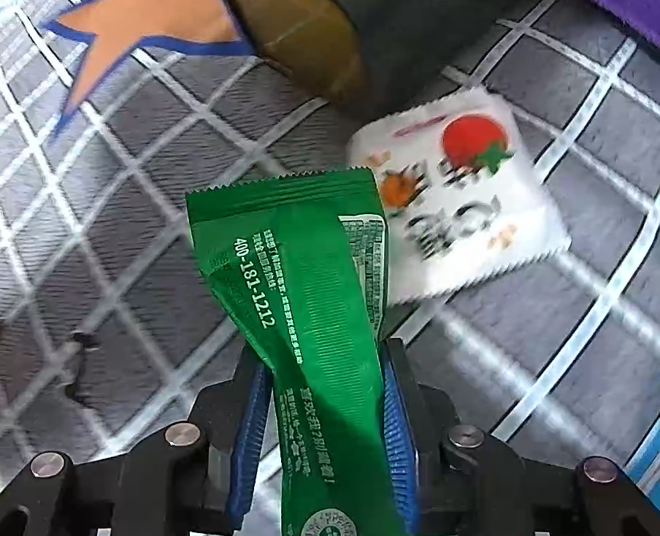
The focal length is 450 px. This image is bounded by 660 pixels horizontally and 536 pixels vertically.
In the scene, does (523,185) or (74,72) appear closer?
(523,185)

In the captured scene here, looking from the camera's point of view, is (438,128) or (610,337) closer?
(610,337)

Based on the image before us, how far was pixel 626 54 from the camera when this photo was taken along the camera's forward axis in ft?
0.46

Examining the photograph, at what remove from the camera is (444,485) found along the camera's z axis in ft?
0.23

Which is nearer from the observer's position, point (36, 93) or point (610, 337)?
point (610, 337)

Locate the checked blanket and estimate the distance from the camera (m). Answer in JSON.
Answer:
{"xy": [82, 207], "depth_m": 0.180}

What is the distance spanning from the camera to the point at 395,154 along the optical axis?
0.14m

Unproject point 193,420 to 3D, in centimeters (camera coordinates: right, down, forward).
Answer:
(-2.7, 3.1, 8.4)

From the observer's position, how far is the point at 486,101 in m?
0.14

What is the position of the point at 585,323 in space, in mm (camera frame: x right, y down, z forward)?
(78, 18, 121)

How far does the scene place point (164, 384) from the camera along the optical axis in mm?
146

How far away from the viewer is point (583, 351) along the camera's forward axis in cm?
11.9

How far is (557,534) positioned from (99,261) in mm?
178

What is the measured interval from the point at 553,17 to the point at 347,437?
18.2 cm

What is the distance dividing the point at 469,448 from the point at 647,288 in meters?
0.09

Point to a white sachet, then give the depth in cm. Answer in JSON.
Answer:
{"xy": [462, 192], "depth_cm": 13.6}

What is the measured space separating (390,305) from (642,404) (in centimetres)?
8.8

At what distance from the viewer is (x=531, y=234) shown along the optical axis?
13.2 centimetres

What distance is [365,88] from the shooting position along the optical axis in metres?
0.14
